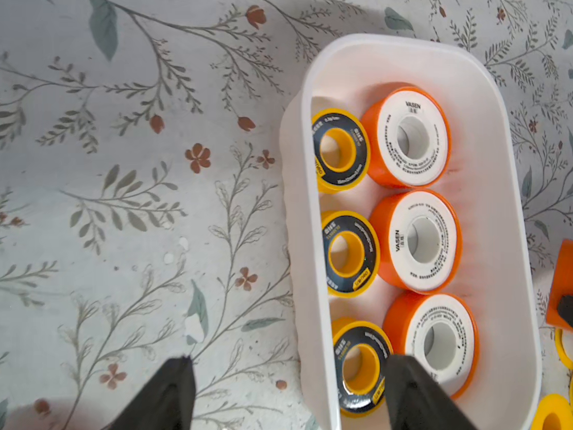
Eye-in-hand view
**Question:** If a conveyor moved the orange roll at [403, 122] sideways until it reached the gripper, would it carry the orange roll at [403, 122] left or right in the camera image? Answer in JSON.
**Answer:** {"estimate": "left"}

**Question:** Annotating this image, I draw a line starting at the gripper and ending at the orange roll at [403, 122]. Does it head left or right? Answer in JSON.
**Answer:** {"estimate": "right"}

